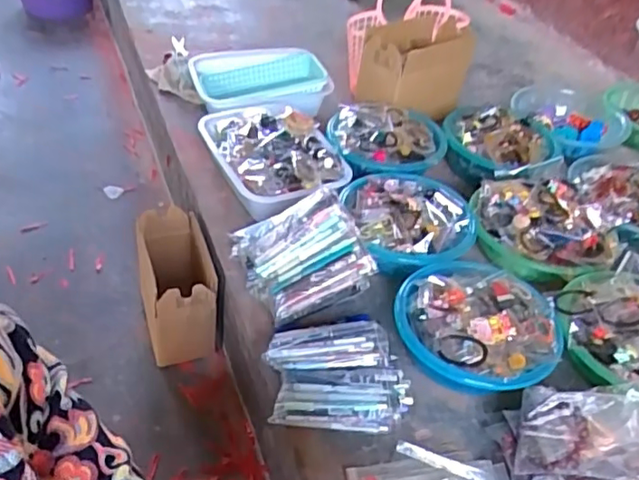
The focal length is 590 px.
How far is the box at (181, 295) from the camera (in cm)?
106.5
